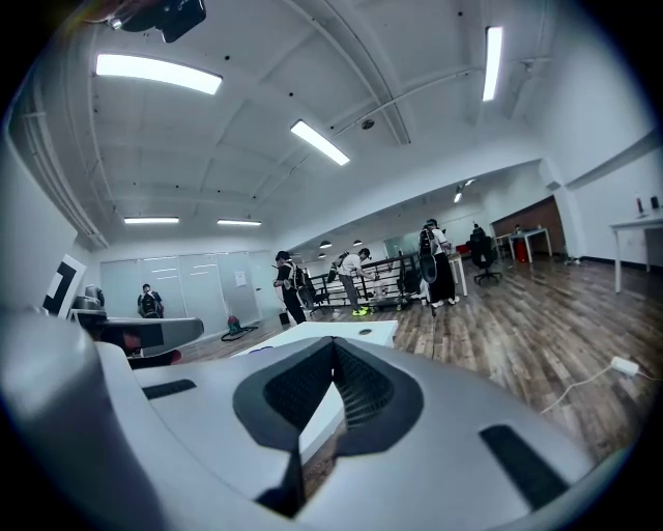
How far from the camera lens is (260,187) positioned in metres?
3.697

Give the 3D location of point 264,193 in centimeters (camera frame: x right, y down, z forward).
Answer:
(-198.2, -194.9, 400.5)

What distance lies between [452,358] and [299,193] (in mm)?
4975

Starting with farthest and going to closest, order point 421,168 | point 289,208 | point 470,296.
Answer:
point 289,208
point 421,168
point 470,296

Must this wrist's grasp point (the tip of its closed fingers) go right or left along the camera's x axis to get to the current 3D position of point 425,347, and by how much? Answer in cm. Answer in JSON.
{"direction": "right", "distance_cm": 95.1}

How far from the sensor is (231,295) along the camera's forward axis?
399.8 cm

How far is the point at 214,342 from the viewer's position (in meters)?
2.859

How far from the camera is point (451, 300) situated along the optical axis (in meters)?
2.214

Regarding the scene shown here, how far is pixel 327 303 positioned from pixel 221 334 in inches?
122.20

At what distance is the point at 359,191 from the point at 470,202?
4030 mm

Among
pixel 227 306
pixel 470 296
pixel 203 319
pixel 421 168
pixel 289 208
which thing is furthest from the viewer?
pixel 289 208

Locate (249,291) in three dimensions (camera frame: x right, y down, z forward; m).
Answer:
(-2.647, 0.918, 4.445)

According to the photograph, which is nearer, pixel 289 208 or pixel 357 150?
pixel 357 150

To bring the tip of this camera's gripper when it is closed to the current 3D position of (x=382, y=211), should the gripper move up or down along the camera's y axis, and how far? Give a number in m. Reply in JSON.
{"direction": "up", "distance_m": 1.188}

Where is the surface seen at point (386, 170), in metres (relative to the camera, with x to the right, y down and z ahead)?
(1.131, -1.988, 3.021)

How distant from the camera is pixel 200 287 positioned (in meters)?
3.384

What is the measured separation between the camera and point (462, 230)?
4.327m

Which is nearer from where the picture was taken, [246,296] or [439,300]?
[439,300]

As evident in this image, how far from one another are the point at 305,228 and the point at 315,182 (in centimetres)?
136.4

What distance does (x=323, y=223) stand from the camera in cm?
409.8

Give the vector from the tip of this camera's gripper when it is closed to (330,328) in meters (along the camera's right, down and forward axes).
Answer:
(-0.012, 0.279, 0.645)

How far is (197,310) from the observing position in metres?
3.174

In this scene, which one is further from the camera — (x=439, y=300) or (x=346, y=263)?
(x=346, y=263)

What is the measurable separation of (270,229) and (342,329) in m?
5.658

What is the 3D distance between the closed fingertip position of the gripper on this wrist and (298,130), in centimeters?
219.0

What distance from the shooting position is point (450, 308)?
2.058m

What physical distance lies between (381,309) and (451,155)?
3396 millimetres
